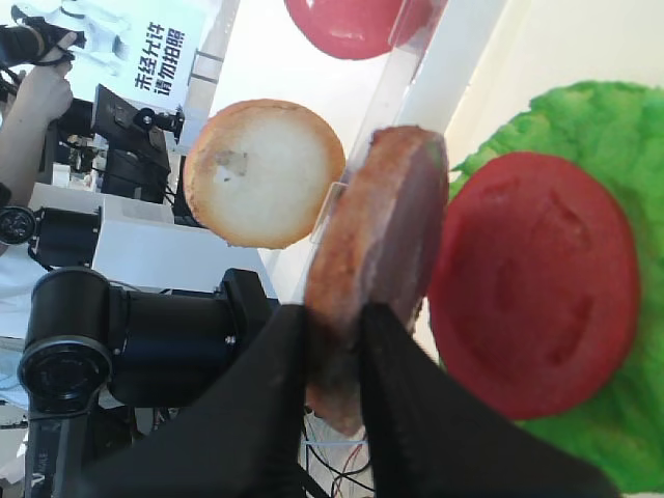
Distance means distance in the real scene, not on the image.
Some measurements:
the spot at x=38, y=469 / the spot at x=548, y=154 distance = 49.7 centimetres.
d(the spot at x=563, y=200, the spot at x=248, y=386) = 11.1 centimetres.
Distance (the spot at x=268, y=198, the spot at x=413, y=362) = 22.3 centimetres.
